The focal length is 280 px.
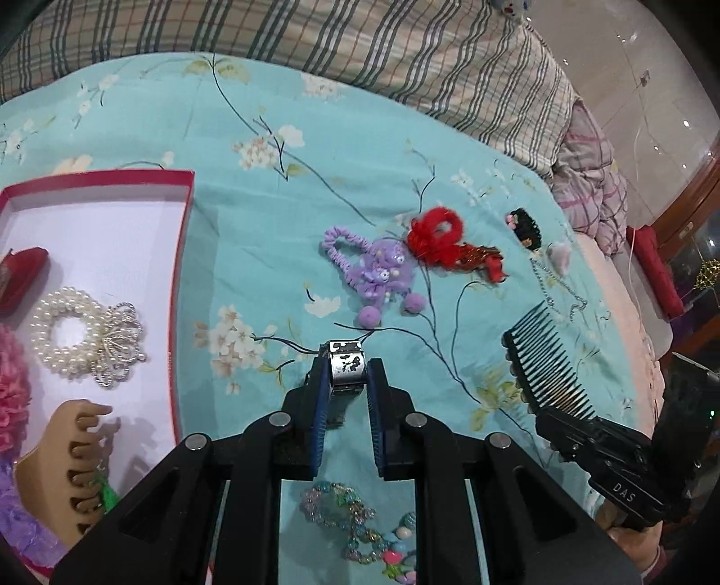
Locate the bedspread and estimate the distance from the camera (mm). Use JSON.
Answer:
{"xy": [270, 189], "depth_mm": 225}

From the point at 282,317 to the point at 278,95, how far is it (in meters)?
0.249

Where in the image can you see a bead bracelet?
[360,527]

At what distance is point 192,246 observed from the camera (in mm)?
175

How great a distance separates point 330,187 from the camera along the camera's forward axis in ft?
0.818

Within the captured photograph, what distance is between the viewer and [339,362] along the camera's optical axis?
11.9 centimetres

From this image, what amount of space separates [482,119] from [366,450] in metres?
0.589

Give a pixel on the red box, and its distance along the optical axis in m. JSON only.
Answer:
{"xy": [157, 272], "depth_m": 0.152}

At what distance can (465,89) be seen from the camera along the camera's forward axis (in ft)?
1.225

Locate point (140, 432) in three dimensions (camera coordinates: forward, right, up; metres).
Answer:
(0.107, -0.114, -0.077)

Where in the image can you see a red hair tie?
[434, 239]

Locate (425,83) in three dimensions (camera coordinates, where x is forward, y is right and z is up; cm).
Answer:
(34.8, 13.1, 34.9)

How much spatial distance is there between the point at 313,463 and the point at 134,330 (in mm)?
136

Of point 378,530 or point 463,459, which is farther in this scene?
point 378,530

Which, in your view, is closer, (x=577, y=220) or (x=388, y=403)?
(x=388, y=403)

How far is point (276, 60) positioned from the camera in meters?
0.258

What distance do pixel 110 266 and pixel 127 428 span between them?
0.105m

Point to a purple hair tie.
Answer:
(369, 270)

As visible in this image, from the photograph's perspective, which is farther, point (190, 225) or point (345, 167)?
point (345, 167)

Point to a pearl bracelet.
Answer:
[86, 335]

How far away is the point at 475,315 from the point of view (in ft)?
0.769

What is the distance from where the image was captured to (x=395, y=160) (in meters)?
0.288

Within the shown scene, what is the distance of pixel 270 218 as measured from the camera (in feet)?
0.708
